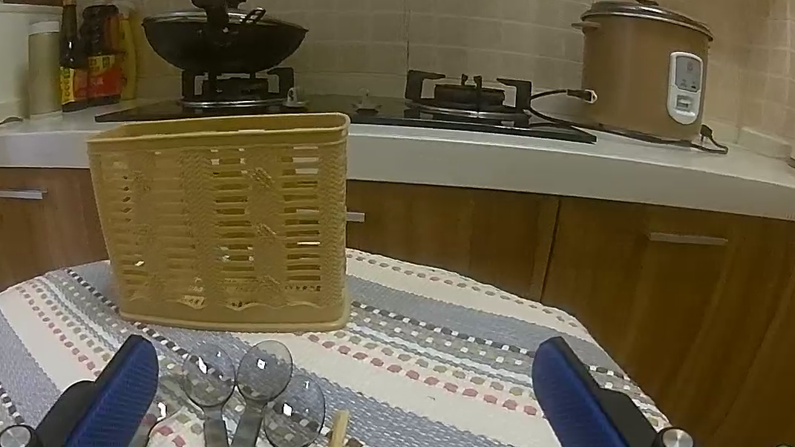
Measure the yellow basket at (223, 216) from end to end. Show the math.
Real size ≈ 16.2 cm
Edge pixels: (218, 117), (218, 329)
Apparent size = 329 - 117 = 212 px
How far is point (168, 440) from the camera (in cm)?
21.7
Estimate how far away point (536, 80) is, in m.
0.980
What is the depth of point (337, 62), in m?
1.029
